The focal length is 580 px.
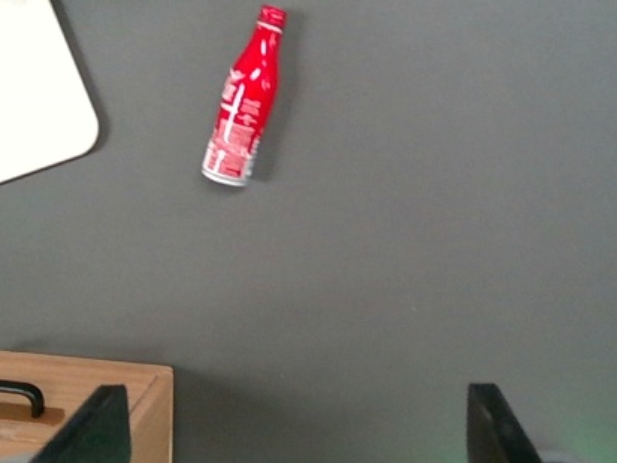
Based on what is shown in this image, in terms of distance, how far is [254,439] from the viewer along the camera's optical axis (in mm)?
713

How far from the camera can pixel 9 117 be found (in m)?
0.638

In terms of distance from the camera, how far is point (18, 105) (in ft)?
2.080

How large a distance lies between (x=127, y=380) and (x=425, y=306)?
13.51 inches

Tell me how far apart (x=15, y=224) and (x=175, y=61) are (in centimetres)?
26.5

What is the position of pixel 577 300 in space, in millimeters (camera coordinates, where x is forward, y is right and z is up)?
(649, 306, -79)

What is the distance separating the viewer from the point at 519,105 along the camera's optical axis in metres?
0.603

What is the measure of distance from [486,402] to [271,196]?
1.735ft

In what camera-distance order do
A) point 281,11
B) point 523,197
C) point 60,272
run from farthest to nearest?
1. point 60,272
2. point 523,197
3. point 281,11

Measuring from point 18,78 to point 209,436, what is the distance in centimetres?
46.9

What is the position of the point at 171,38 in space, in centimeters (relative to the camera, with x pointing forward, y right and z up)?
(61.0, -14.7, 20.8)

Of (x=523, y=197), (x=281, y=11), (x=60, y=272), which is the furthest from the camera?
(x=60, y=272)

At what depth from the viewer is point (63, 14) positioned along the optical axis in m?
0.612

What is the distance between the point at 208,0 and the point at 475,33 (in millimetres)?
284

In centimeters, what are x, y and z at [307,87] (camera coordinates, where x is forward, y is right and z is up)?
(61.3, -0.1, 15.6)

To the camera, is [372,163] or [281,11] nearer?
[281,11]

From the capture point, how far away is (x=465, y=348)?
0.670 metres

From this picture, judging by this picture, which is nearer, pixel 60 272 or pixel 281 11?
pixel 281 11

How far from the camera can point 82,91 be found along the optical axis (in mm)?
627

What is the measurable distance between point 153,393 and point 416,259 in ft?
1.055

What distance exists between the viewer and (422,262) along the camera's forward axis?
0.650 meters

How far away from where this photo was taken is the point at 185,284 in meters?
0.673

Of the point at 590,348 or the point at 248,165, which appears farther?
the point at 590,348
